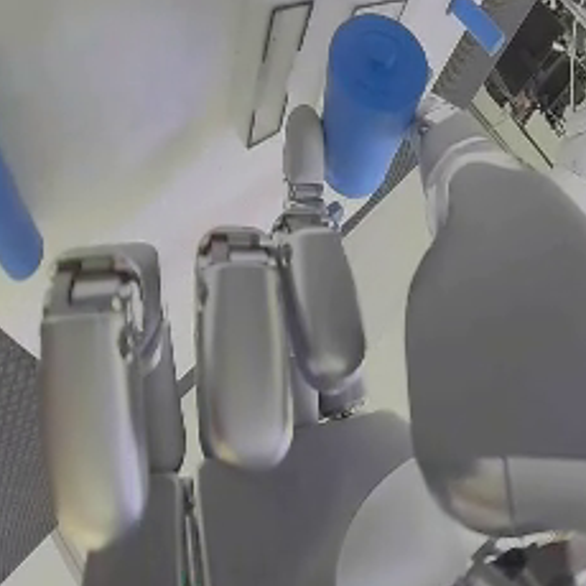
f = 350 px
Relative to the camera, the spot at pixel (217, 77) sits at a depth of eleven centimetres.
The distance from the camera to the spot at pixel (579, 141) comes out to twenty-five centimetres.
From where the picture was taken, the spot at pixel (141, 200) is about thirteen centimetres away.
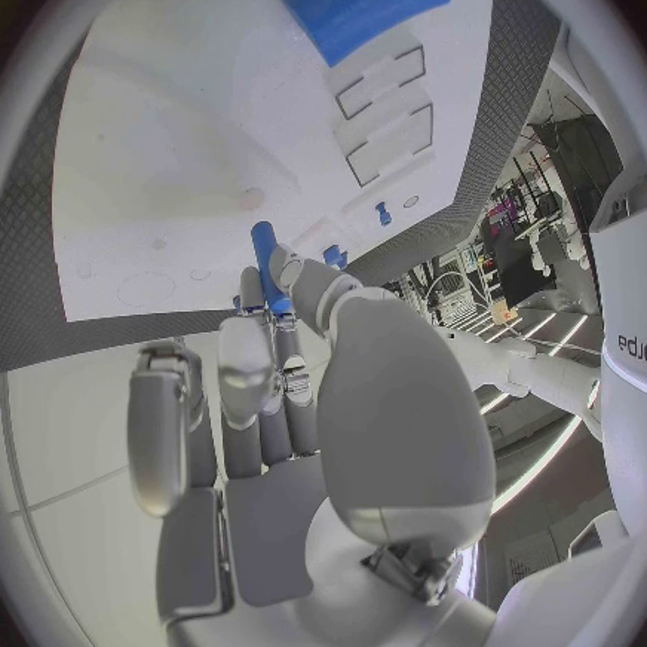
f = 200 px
Relative to the camera, the board at (184, 146) sits at a depth of eight centimetres.
The distance from the camera to the spot at pixel (230, 264) comes out to twenty-one centimetres.
From where the picture was taken, the spot at pixel (163, 195) is about ten centimetres away.
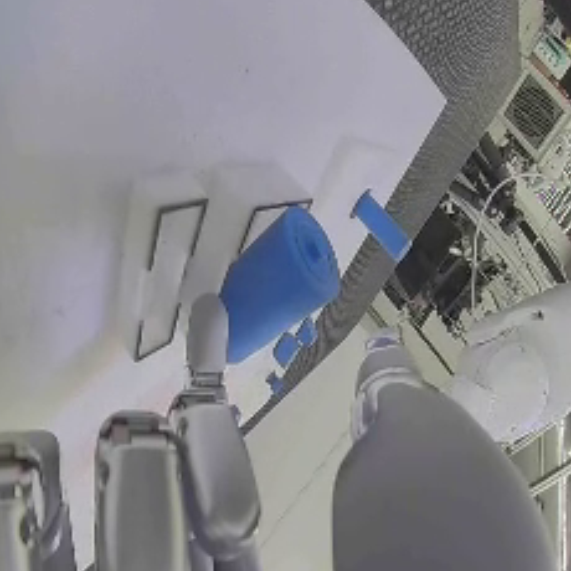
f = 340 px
Relative to the camera, the spot at pixel (122, 256) sits at a depth of ten centimetres.
The distance from the camera to the spot at pixel (405, 150) comes out to twenty-six centimetres.
From where the picture was taken, the spot at pixel (182, 31) is about eight centimetres away.
